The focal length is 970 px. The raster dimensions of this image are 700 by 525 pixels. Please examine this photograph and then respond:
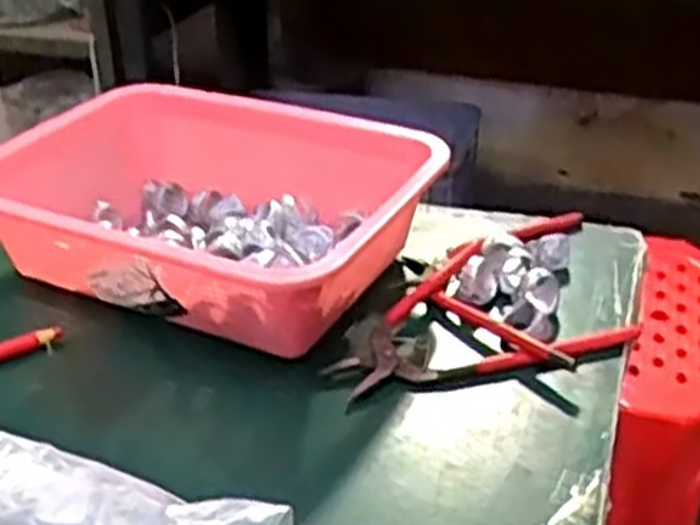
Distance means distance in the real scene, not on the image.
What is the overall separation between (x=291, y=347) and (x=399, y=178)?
0.147m

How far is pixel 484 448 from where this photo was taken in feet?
1.545

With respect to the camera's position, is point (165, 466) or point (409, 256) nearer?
point (165, 466)

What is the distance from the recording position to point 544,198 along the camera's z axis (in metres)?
2.107

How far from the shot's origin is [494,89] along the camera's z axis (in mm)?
2061

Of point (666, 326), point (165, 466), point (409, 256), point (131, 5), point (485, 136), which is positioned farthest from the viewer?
point (485, 136)

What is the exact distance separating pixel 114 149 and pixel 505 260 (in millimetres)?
283

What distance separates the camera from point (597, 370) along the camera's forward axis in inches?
20.13

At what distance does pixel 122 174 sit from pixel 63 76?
141.9 cm

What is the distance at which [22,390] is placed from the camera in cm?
51.1

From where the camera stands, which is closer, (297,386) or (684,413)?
(297,386)

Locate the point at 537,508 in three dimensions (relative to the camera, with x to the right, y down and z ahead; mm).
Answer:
(82, 108, 430)

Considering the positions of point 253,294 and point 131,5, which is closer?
point 253,294

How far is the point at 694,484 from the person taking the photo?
34.98 inches

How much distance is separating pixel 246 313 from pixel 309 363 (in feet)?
0.142

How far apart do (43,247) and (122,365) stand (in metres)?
0.102

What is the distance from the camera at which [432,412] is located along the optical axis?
48.7cm

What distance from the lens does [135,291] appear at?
1.772ft

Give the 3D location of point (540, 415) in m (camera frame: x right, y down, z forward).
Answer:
(0.095, 0.076, 0.485)

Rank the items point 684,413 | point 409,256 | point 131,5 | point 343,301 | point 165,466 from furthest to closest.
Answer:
point 131,5, point 684,413, point 409,256, point 343,301, point 165,466

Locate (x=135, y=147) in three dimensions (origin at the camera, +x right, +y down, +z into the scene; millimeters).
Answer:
(-149, -80, 669)

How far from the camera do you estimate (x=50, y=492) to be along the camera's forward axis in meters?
0.401

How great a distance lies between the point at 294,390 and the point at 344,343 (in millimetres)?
49
